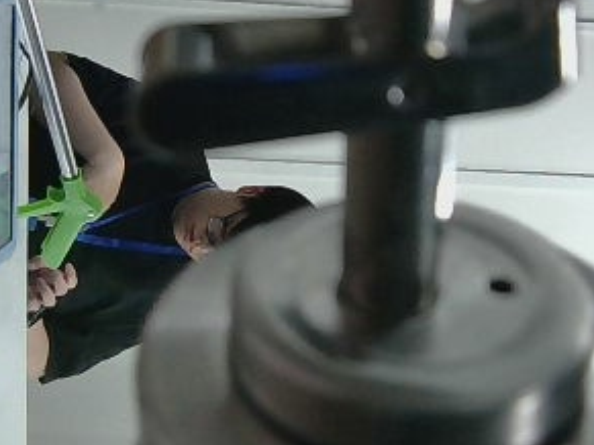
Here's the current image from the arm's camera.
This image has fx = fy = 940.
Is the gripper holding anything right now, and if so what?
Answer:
Nothing that I can see.
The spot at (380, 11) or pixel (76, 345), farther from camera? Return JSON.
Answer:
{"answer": "pixel (76, 345)"}
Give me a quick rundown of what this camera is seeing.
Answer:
A large, blurry round metal part with a shaft and a dark crosspiece fills the right side of the view. Behind it, a person in a black T-shirt with a blue lanyard appears sideways, near a bright green piece with a metal tube. The background is mostly plain white or light grey panels.
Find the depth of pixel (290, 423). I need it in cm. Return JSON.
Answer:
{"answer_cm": 15.0}
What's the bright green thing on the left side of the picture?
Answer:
A green clamp-like piece on a metal tube
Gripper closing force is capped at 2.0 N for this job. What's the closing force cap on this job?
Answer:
The closing force is capped at 2.0 N.
